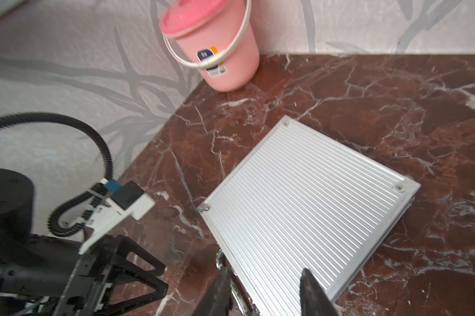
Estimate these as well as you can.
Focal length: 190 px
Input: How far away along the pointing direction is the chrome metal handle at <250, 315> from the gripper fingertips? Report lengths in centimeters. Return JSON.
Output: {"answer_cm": 8.2}
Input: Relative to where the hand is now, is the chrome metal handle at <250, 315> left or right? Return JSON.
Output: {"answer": "left"}
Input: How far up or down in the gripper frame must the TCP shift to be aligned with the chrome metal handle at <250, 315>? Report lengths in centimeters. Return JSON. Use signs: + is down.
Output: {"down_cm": 19.2}
